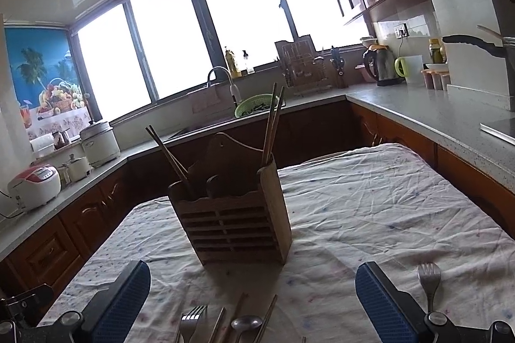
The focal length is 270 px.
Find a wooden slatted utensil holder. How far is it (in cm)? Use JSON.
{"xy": [236, 219], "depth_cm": 36.1}
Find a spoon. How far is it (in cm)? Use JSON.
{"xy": [245, 323], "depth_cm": 28.0}
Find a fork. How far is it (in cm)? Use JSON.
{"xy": [187, 325], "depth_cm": 28.8}
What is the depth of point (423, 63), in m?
1.070
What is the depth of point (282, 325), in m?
0.268
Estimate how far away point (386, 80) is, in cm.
132.4
